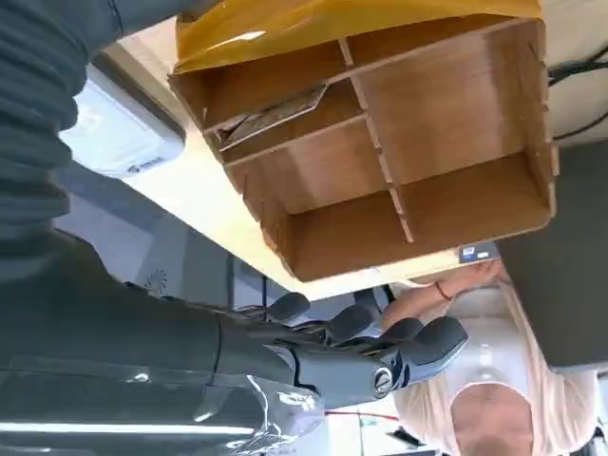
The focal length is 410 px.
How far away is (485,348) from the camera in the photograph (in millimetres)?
913

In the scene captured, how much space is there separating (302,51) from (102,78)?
145 millimetres

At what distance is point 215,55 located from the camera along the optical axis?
0.774 feet

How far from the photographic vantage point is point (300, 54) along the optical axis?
25.2 cm

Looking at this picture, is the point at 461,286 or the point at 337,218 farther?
the point at 461,286

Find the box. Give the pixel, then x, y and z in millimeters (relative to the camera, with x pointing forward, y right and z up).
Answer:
(434, 105), at (277, 91, 85)

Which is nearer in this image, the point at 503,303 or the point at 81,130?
the point at 81,130

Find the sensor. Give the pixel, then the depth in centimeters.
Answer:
(121, 133), 33.2 centimeters

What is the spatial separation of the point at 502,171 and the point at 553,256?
8.1 centimetres

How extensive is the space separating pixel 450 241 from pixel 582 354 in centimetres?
10.9

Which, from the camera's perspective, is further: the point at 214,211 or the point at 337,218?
the point at 214,211

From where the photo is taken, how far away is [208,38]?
9.55 inches

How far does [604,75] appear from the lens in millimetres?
337

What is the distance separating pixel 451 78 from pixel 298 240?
0.559 feet

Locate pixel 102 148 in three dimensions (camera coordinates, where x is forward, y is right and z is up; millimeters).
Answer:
(344, -160, 63)

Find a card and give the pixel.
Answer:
(273, 114)

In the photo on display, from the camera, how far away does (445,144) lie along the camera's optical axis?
29.8cm

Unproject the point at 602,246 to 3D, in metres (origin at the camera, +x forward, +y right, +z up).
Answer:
(0.298, 0.233, -0.014)

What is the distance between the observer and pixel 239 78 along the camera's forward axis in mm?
268

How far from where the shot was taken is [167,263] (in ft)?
4.426
